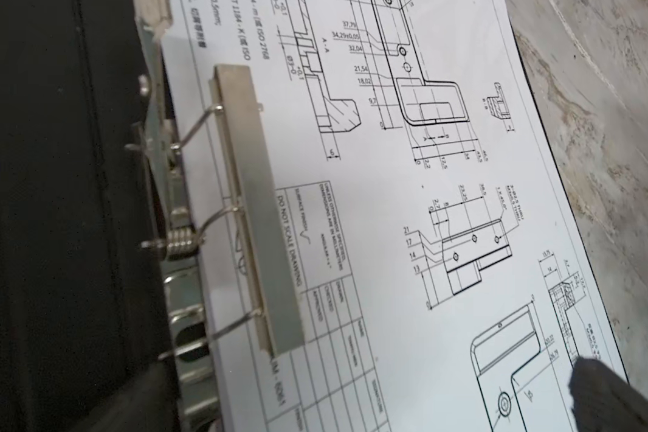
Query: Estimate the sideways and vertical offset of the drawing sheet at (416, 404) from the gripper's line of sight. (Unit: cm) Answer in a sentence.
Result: To line the gripper up with the drawing sheet at (416, 404), it should move 1.7 centimetres right and 4.6 centimetres down.
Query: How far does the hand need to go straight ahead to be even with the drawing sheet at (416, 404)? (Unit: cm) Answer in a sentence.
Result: Projected onto the approach axis, the distance from the fingertips to the drawing sheet at (416, 404) comes to 2.8 centimetres.
